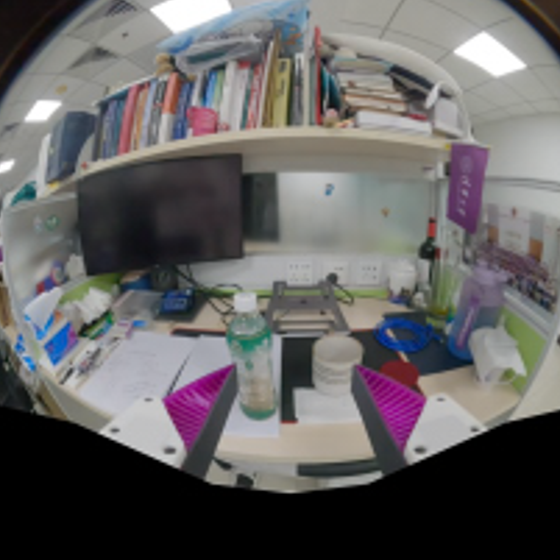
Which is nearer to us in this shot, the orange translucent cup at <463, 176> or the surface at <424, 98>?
Can't see any orange translucent cup.

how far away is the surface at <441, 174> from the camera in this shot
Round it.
24 inches.

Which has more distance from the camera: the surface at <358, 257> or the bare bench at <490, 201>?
Can't see any bare bench.

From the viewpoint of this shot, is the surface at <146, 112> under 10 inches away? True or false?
False.

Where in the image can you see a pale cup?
<335, 366>

